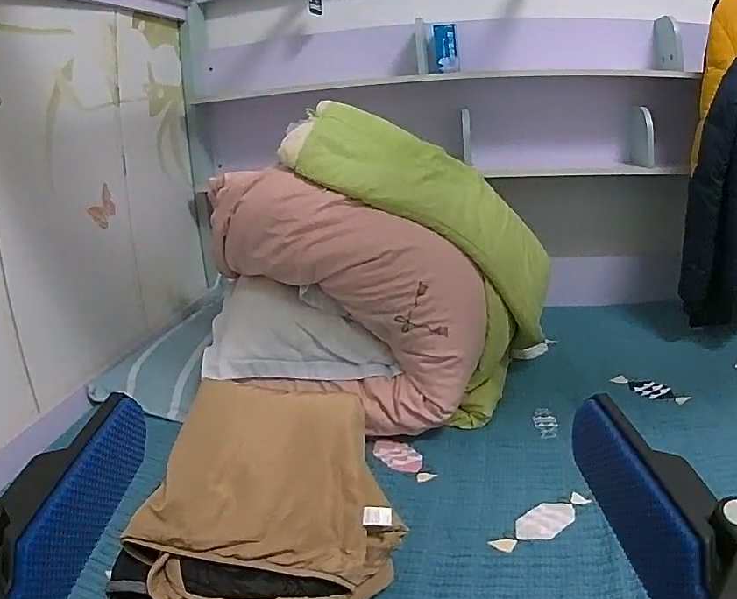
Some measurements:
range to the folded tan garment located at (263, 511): 53.3 centimetres
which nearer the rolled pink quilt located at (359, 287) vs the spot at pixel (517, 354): the rolled pink quilt located at (359, 287)
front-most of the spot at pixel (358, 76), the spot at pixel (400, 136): the spot at pixel (400, 136)
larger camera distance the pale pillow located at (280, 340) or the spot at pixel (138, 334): the spot at pixel (138, 334)
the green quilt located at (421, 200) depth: 96.9 centimetres
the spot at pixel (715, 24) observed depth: 87.9 centimetres
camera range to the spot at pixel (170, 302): 134.9 centimetres
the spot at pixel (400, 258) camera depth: 89.8 centimetres
